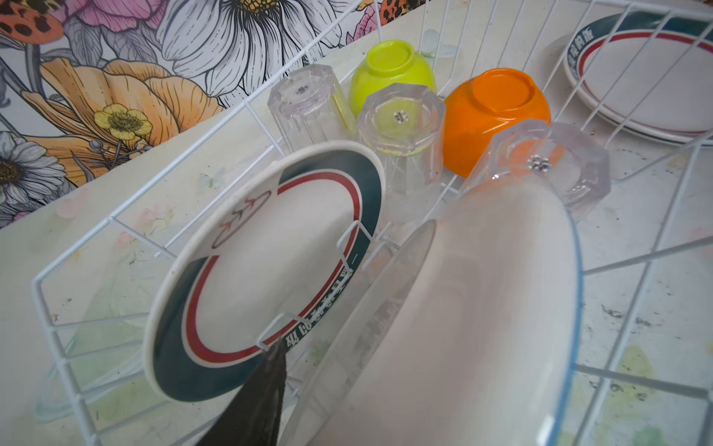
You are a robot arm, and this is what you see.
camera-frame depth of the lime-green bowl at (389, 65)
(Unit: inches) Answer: approximately 10.6 inches
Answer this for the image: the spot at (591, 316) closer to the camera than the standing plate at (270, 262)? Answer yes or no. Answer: no
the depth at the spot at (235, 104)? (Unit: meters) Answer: approximately 0.441 meters
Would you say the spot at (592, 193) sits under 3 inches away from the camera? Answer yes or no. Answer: no
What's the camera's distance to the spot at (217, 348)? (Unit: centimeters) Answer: approximately 13.9 centimeters
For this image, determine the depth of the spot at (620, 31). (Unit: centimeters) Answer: approximately 31.7 centimeters
